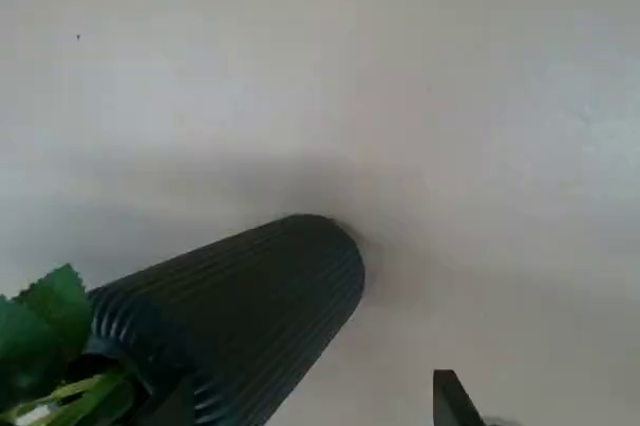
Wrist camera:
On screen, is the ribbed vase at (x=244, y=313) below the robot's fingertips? no
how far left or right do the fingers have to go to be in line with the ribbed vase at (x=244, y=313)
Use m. left 0.032 m
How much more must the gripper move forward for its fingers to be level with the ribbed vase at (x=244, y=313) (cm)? roughly 2.1 cm
